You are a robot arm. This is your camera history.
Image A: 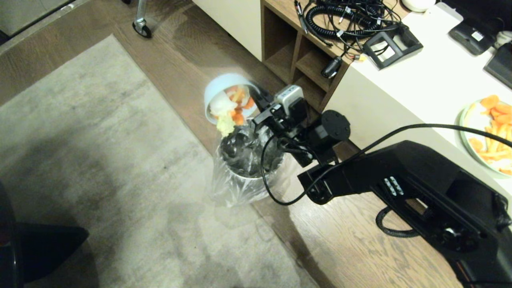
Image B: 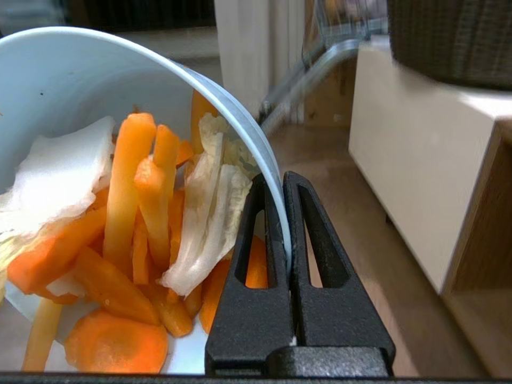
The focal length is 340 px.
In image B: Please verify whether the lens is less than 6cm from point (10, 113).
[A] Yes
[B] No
B
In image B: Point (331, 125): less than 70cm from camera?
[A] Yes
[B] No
B
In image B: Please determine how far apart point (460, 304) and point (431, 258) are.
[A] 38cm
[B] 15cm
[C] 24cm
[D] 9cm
D
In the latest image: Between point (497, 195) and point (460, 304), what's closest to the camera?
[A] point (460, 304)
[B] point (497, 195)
B
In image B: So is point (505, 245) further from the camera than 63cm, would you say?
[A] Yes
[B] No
B
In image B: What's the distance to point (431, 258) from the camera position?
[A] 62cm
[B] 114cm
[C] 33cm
A
